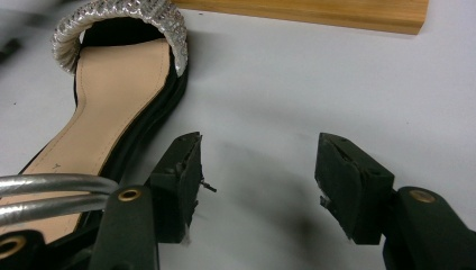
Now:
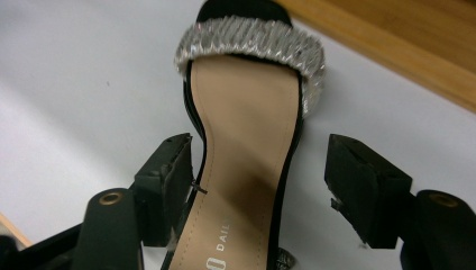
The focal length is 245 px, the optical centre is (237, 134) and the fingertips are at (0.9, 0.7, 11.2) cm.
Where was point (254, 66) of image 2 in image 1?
[134, 47]
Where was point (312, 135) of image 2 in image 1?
[195, 94]
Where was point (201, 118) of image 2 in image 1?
[78, 99]
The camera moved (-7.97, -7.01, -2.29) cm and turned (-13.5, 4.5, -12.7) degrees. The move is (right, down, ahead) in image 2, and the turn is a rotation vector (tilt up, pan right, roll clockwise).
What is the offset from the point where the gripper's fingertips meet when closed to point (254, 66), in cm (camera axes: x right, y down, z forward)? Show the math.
Match in image 1: (134, 47)
Lens distortion: small
With the camera's turn undone = (134, 47) rotated by (13.5, -4.5, 12.7) degrees = (127, -58)
Shift in x = 127 − 254 = -127 px
Pixels from centre = 127 − 237 = -110 px
Depth = (focal length × move right − pixels from centre × move ahead) / shift = (245 × (-7.97) − (-110) × (-2.29)) / (-127) = (-1952.65 − 251.9) / (-127) = -2204.55 / (-127) = 17.4 cm
Right of the camera = (x − centre x) × depth / focal length = (254 − 237) × 17.4 / 245 = 1.2 cm
Down from the camera = (y − centre y) × depth / focal length = (66 − 134) × 17.4 / 245 = -4.8 cm
Offset = (right, down, depth) − fingertips = (1.2, -4.8, 17.4) − (0.9, 0.7, 11.2) = (0.3, -5.5, 6.2) cm
Would closing now pinch that exact spot? no
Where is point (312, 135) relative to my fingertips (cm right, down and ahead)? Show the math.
Match in image 1: (195, 94)
Lens distortion: small
With the camera's turn undone = (195, 94) rotated by (13.5, -4.5, 12.7) degrees = (189, 19)
Shift in x = 189 − 312 = -123 px
Pixels from centre = 189 − 237 = -48 px
Depth = (focal length × move right − pixels from centre × move ahead) / shift = (245 × (-7.97) − (-48) × (-2.29)) / (-123) = (-1952.65 − 109.92) / (-123) = -2062.57 / (-123) = 16.8 cm
Right of the camera = (x − centre x) × depth / focal length = (312 − 237) × 16.8 / 245 = 5.1 cm
Down from the camera = (y − centre y) × depth / focal length = (135 − 134) × 16.8 / 245 = 0.1 cm
Offset = (right, down, depth) − fingertips = (5.1, 0.1, 16.8) − (0.9, 0.7, 11.2) = (4.2, -0.6, 5.6) cm
Would closing now pinch that exact spot? no
